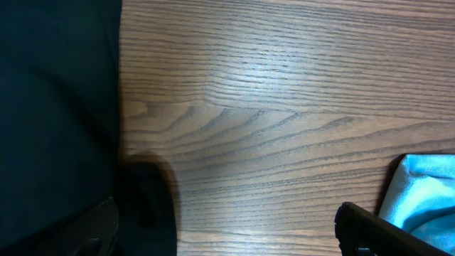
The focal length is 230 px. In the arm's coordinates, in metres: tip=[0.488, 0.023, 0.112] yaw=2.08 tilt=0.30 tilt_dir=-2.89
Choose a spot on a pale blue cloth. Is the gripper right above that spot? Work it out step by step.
Pale blue cloth: pixel (417, 209)
Spot straight below the gripper: (217, 144)
Offset right in the picture ≈ 0.185 m
Offset up in the picture ≈ -0.057 m
Picture right, in the arm's axes = (cos(yaw), sin(yaw)) = (cos(2.08), sin(2.08)) = (-0.487, 0.873)
Picture up, in the arm's axes = (-sin(yaw), cos(yaw)) = (-0.873, -0.487)
Move = offset right × picture right + offset up × picture up = 0.185 × (-0.487, 0.873) + (-0.057) × (-0.873, -0.487) = (-0.040, 0.189) m
Goal = tip + move = (0.488, 0.023) + (-0.040, 0.189) = (0.448, 0.212) m
Length of the move = √((-0.040)² + 0.189²) = 0.193 m
Lined up (within 0.02 m)? 0.193 ≥ 0.02, so no
